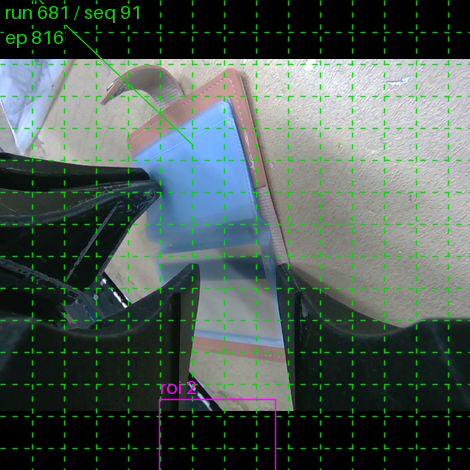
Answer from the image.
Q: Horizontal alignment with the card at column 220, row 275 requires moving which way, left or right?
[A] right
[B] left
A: [B]
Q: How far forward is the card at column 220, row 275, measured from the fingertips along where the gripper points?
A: 13 mm
